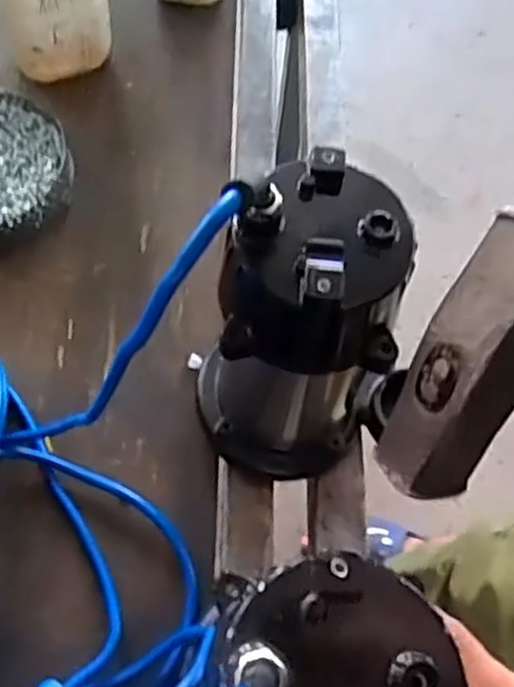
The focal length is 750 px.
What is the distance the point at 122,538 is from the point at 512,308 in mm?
344

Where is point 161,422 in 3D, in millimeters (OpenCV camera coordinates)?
(-69, 56, 543)

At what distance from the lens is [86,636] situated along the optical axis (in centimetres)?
48.1

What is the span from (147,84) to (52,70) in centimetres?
8.8

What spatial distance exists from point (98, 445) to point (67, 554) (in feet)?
0.246

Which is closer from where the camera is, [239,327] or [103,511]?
[239,327]

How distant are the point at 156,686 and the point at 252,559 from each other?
9.6 cm

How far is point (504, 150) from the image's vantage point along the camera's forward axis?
207.4 centimetres

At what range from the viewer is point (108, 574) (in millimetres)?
502

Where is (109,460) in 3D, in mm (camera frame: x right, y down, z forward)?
(-105, 83, 534)

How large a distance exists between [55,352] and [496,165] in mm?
1763

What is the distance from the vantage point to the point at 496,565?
59.8cm

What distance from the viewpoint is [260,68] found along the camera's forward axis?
2.350 feet

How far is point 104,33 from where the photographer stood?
26.14 inches

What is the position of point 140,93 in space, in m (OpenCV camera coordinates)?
(-0.110, -0.236, 0.688)

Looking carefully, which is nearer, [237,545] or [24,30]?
[237,545]

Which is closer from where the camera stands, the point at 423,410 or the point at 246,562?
the point at 423,410

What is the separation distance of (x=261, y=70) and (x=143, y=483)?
41.6 centimetres

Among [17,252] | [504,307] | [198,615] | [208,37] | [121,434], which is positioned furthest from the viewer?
[208,37]

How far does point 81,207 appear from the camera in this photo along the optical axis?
619 mm

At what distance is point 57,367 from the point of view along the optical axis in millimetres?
564

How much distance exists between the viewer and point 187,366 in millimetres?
560

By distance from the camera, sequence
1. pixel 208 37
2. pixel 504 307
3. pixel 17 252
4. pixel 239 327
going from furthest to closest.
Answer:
pixel 208 37
pixel 17 252
pixel 239 327
pixel 504 307
